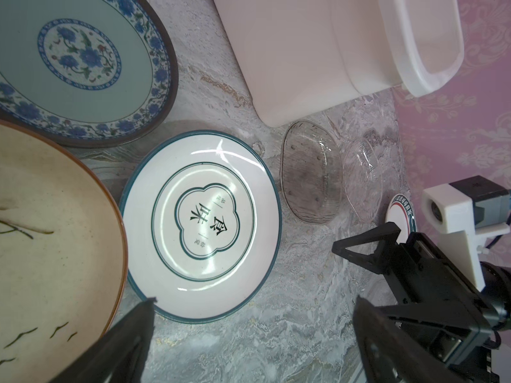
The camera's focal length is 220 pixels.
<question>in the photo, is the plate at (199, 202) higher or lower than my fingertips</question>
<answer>higher</answer>
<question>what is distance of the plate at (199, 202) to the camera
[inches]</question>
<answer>9.0</answer>
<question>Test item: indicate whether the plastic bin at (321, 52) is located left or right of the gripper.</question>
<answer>right</answer>
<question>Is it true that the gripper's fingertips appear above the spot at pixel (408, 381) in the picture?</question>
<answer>yes</answer>
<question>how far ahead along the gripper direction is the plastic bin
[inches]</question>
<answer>5.9</answer>
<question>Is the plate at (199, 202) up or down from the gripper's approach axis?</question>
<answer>down</answer>
